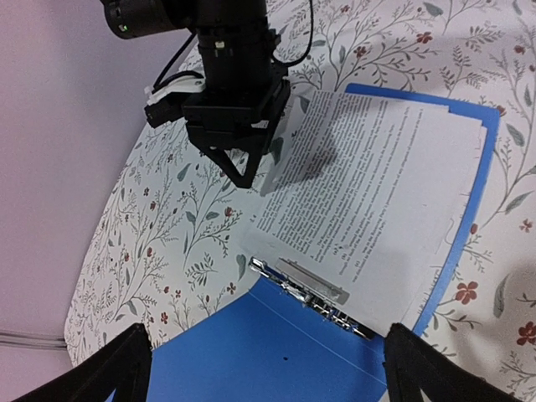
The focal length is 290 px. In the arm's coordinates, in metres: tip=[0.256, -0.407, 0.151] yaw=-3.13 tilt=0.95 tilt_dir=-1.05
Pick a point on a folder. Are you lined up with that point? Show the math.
Folder: pixel (473, 200)
Spot straight below the gripper: (366, 316)
Error right in the picture ≈ 0.096 m
Error up in the picture ≈ 0.078 m
Picture right, in the arm's axes = (cos(yaw), sin(yaw)) = (cos(-3.13), sin(-3.13)) = (-1.000, -0.012)
Picture up, in the arm's axes = (-sin(yaw), cos(yaw)) = (0.012, -1.000)
Move = error right × picture right + error up × picture up = 0.096 × (-1.000, -0.012) + 0.078 × (0.012, -1.000) = (-0.095, -0.079) m
New position = tip + move = (0.256, -0.407) + (-0.095, -0.079) = (0.161, -0.486) m
Distance to move = √((-0.095)² + (-0.079)²) = 0.124 m
Lined up (within 0.02 m)? 0.124 ≥ 0.02, so no
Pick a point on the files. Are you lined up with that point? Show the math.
Files: pixel (368, 210)
Spot straight below the gripper: (366, 316)
Error right in the picture ≈ 0.008 m
Error up in the picture ≈ 0.087 m
Picture right, in the arm's axes = (cos(yaw), sin(yaw)) = (cos(-3.13), sin(-3.13)) = (-1.000, -0.012)
Picture up, in the arm's axes = (-sin(yaw), cos(yaw)) = (0.012, -1.000)
Move = error right × picture right + error up × picture up = 0.008 × (-1.000, -0.012) + 0.087 × (0.012, -1.000) = (-0.007, -0.087) m
New position = tip + move = (0.256, -0.407) + (-0.007, -0.087) = (0.249, -0.494) m
Distance to move = √((-0.007)² + (-0.087)²) = 0.087 m
Lined up (within 0.02 m)? 0.087 ≥ 0.02, so no
